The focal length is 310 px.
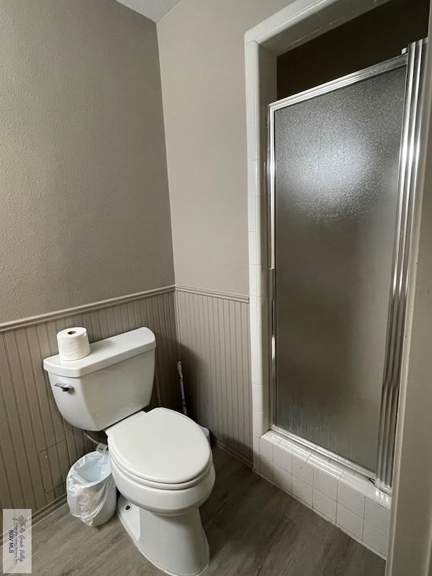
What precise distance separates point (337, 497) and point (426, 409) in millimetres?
1144

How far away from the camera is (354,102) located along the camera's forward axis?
1073mm

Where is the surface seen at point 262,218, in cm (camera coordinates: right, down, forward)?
(21, -31, 135)

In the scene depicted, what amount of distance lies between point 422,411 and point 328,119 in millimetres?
1076

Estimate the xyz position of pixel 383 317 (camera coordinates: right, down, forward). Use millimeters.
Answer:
(611, 109, 1123)

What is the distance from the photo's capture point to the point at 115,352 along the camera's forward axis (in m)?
1.40

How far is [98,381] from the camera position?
52.9 inches

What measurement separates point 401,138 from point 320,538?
1568 mm

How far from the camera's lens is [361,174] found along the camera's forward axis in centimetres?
109

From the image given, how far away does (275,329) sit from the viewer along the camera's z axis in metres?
1.46

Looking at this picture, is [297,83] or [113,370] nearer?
[113,370]

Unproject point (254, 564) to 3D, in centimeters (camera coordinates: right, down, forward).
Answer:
(15, 109, 121)

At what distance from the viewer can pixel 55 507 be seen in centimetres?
146

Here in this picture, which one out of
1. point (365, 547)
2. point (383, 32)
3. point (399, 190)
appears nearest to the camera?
point (399, 190)

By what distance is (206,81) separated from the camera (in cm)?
142

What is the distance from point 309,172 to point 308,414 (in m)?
1.07

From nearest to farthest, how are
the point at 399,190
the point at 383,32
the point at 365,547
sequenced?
1. the point at 399,190
2. the point at 365,547
3. the point at 383,32

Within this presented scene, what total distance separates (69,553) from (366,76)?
213 centimetres

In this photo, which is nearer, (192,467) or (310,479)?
(192,467)

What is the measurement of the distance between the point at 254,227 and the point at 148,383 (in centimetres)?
93

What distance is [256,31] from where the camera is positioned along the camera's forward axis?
1188 mm

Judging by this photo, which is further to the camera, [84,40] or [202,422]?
[202,422]

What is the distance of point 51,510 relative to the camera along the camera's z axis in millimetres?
1447
